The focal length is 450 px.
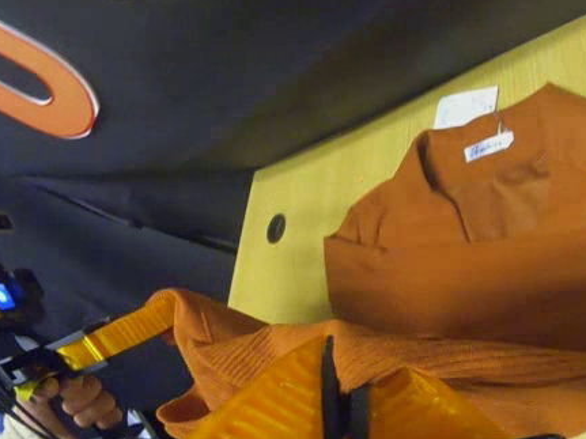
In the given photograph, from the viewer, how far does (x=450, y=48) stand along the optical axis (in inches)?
14.49

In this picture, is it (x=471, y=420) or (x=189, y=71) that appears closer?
(x=471, y=420)

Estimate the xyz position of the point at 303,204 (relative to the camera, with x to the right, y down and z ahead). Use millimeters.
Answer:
(17, -26, 696)

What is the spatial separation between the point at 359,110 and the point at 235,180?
41.7 cm

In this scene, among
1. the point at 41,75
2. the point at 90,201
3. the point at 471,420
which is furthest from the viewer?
the point at 90,201

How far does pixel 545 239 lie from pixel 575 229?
2.8 cm

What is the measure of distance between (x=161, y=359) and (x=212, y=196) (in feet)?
1.762

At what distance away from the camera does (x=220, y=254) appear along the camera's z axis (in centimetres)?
103.9

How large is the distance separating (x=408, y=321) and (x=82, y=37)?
1.490 feet

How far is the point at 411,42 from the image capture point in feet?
1.172

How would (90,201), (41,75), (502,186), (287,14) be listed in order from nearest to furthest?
1. (287,14)
2. (502,186)
3. (41,75)
4. (90,201)

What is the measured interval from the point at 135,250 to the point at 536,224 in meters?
0.874

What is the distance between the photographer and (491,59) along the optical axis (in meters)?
0.402

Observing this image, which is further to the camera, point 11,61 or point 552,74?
point 11,61

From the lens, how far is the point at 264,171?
86.7cm

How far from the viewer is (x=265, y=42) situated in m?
0.359

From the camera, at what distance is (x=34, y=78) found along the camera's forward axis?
1.497 ft

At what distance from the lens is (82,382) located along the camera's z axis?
359 millimetres

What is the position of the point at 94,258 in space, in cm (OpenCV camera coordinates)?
(-46.5, 12.2, 95.6)

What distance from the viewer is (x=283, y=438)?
89 mm

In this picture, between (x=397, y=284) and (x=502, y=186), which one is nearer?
(x=502, y=186)

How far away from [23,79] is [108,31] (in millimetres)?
208

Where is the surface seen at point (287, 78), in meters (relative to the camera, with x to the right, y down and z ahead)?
(-0.007, -0.162, 0.424)
